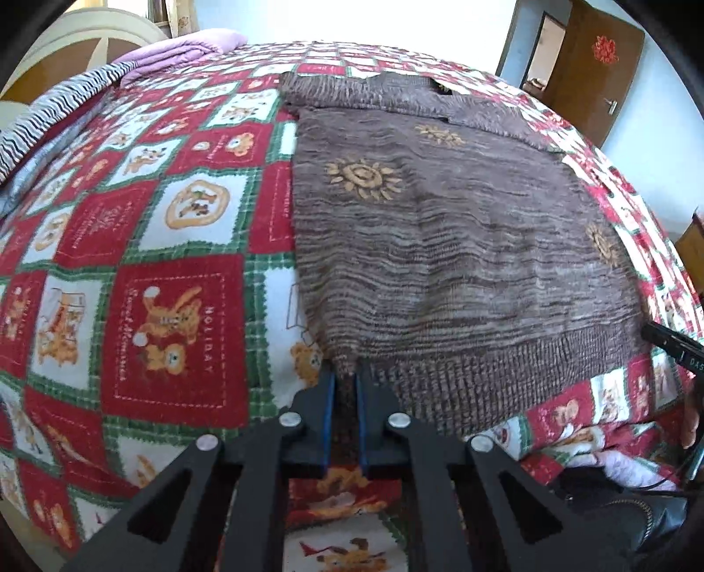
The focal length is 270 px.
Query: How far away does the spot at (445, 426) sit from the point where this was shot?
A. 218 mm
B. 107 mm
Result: B. 107 mm
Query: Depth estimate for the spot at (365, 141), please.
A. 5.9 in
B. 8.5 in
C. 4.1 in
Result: B. 8.5 in
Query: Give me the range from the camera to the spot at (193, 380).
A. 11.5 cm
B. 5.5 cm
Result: A. 11.5 cm
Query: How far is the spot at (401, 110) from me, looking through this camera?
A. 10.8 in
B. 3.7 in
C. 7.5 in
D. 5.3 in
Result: A. 10.8 in
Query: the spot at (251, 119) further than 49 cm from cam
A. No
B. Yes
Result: A. No
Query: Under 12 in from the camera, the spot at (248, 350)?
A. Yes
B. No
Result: A. Yes
